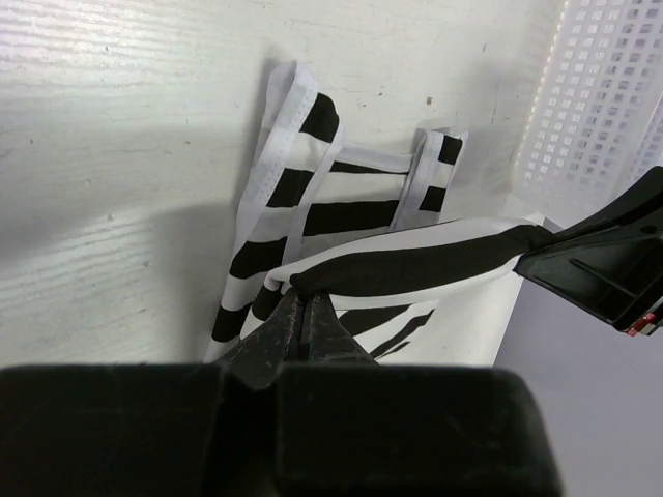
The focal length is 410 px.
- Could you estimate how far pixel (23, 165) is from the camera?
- The depth is 13.1 cm.
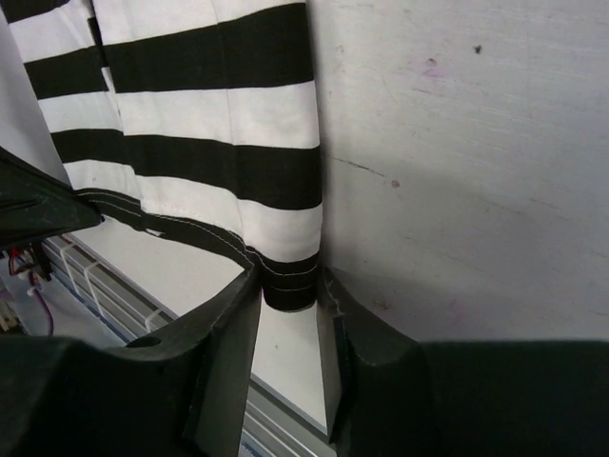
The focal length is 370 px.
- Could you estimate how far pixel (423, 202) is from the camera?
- The depth is 10.9 cm.
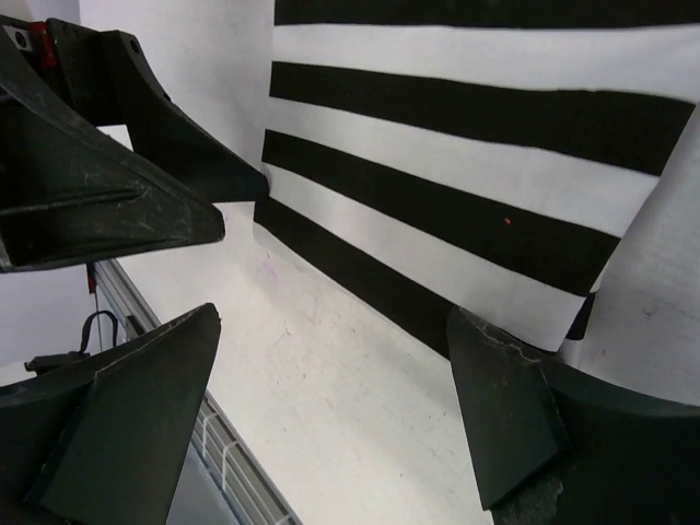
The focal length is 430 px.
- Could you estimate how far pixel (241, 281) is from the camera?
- The depth is 35.6 cm.
